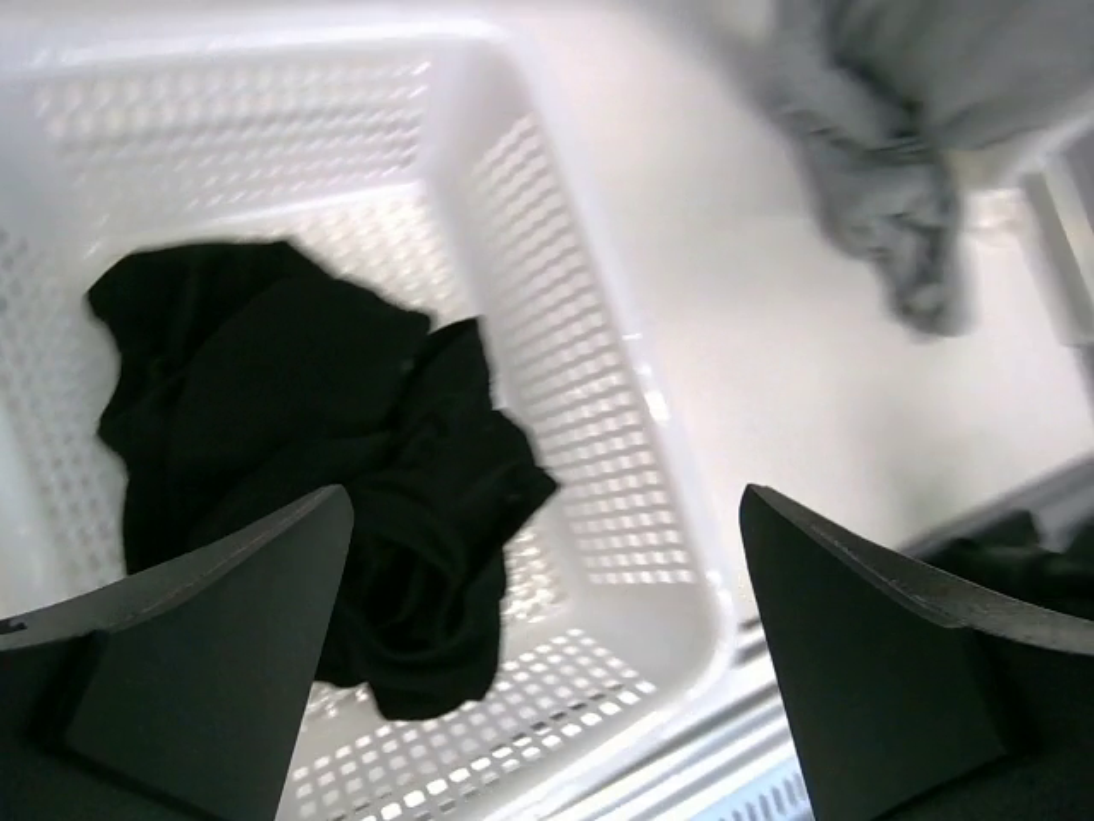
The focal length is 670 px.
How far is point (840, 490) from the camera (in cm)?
49.8
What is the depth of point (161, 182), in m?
0.32
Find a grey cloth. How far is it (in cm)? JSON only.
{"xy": [886, 84], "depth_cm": 47.8}
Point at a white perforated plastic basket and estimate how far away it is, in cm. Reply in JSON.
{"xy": [397, 144], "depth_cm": 36.4}
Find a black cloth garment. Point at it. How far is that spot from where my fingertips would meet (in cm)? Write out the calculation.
Where the fingertips would meet: at (543, 498), depth ≈ 14.9 cm
Black cloth garment: at (276, 383), depth ≈ 29.1 cm
Forward = object depth − fingertip depth = 29.1 − 14.9 = 14.2 cm
Right of the fingertips ≈ -11.8 cm
Down from the fingertips ≈ -3.3 cm
Straight-line distance = √(forward² + right² + down²) = √(14.2² + (-11.8)² + (-3.3)²) = 18.8 cm
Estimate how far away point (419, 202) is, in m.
0.40
